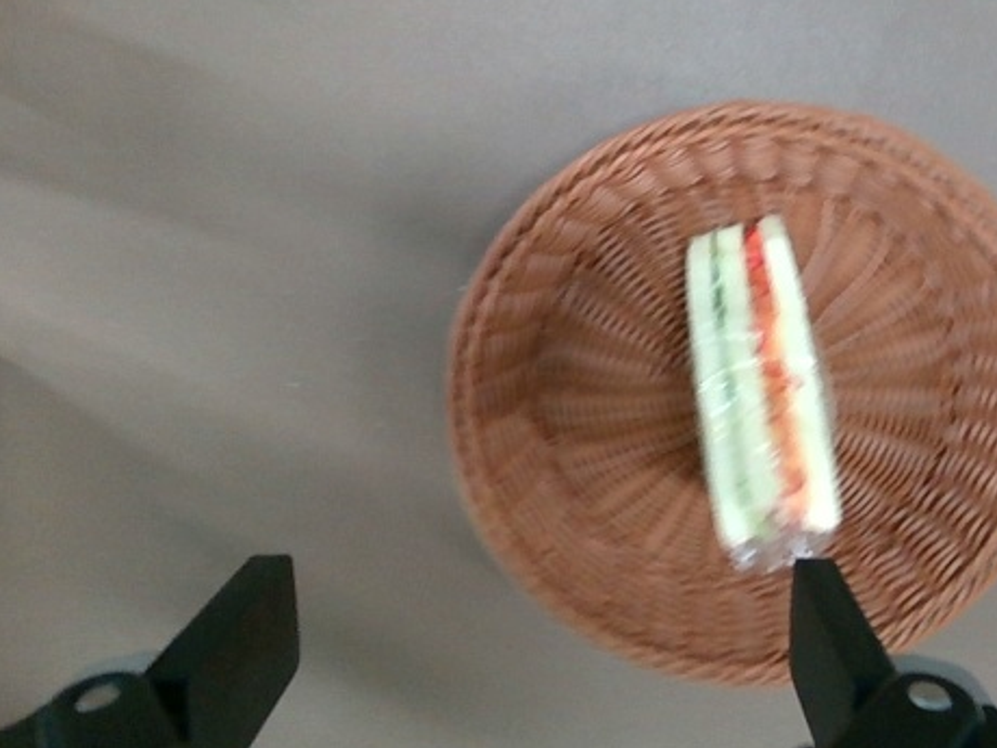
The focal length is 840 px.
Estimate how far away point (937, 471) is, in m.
0.442
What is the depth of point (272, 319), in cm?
45.9
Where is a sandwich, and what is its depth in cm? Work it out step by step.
Location: (761, 387)
Endpoints: (739, 223), (784, 567)
Size in pixels = √((784 - 739)² + (567 - 223)²) = 347 px
Real size ≈ 15.8 cm
Depth = focal length × real size / size in pixels = 840 × 15.8 / 347 = 38.2 cm
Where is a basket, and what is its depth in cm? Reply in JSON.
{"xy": [562, 486], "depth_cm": 45.4}
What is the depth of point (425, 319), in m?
0.454
